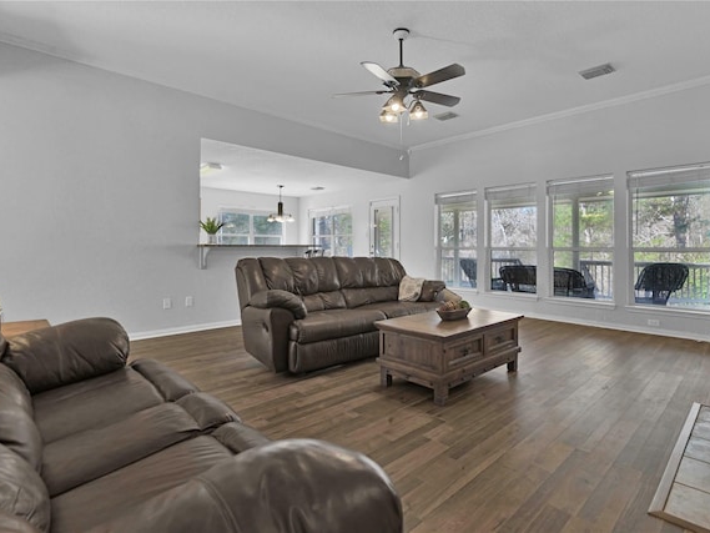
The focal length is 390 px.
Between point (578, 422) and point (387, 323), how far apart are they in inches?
55.4

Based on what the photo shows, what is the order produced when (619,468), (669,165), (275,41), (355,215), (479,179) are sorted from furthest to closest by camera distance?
(355,215) → (479,179) → (669,165) → (275,41) → (619,468)

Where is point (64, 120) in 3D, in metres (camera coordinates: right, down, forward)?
(-2.96, -1.49, 4.09)

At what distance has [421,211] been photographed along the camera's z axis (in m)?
7.46

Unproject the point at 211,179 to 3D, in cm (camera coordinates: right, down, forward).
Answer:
(-283, -173, 785)

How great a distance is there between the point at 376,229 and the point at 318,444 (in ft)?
26.0

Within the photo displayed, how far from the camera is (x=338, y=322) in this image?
347 cm

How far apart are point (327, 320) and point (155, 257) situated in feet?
8.33

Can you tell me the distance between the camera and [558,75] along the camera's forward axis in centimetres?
437

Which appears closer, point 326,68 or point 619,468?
point 619,468

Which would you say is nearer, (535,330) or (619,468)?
(619,468)

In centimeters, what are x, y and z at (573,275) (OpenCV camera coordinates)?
(317, 13, 561)

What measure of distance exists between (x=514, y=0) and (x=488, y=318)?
2540mm

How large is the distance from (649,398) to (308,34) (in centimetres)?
404

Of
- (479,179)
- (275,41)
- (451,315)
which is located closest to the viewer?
(451,315)

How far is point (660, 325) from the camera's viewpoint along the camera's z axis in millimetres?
4725

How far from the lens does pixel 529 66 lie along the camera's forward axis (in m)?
4.16

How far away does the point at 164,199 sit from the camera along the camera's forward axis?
187 inches

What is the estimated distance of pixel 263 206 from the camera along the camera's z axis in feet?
33.0

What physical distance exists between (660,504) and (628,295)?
162 inches

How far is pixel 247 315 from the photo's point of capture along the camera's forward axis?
3640 mm

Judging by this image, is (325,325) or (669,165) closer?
(325,325)

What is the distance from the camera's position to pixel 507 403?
2679mm
